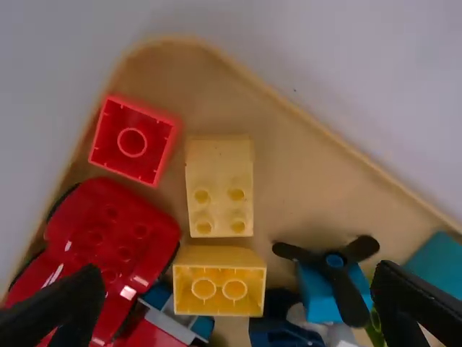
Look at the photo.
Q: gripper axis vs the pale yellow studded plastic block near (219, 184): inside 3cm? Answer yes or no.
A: Yes
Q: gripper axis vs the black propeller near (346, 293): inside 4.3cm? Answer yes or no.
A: No
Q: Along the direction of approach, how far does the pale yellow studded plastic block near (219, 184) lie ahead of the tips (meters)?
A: To be level with the pale yellow studded plastic block near (219, 184), the gripper must still advance 0.05m.
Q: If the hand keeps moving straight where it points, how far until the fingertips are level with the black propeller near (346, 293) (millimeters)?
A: Along where the gripper points, the separation between its tips and the black propeller near (346, 293) is 25mm.
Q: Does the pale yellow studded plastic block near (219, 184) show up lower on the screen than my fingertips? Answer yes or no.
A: No.
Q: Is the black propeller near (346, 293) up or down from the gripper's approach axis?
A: For pointing at the black propeller near (346, 293), the required vertical shift in the gripper's own frame is down.
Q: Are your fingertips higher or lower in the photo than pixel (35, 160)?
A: In the photo, the fingertips appear lower than pixel (35, 160).
